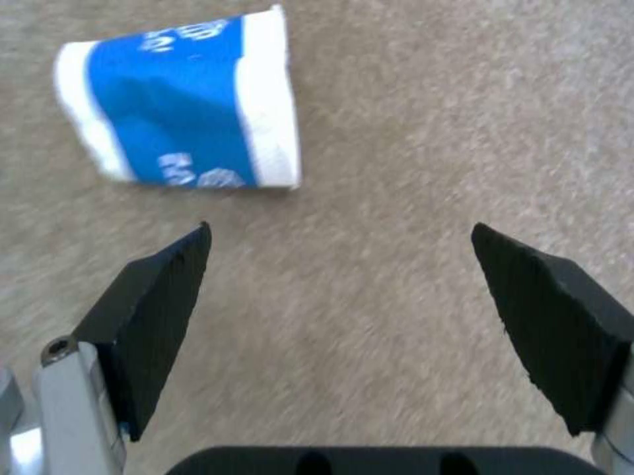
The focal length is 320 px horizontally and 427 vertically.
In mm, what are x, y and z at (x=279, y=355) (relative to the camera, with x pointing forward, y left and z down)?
(201, 24, 56)

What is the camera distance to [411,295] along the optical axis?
0.209m

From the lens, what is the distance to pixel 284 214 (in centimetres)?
21.4

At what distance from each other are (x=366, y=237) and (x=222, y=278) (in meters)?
0.096

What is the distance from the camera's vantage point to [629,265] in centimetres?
21.8

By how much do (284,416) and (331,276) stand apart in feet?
0.233

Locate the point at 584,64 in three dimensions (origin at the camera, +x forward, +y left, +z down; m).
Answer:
(0.239, -0.202, -0.098)

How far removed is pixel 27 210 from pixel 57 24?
10.3 centimetres

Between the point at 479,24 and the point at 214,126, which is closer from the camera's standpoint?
the point at 214,126

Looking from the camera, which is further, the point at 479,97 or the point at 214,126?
the point at 479,97

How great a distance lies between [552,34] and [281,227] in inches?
9.25

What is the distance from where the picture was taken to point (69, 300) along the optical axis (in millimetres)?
200

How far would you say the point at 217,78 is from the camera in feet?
0.541

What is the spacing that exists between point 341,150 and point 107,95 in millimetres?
140

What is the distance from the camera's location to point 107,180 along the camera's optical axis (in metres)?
0.212

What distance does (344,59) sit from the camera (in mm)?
232

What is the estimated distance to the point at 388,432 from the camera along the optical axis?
0.644ft

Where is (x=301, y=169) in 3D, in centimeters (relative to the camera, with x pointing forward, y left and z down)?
(21.8, 1.1, -3.4)

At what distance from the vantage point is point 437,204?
0.717 feet

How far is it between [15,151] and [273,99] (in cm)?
18.4
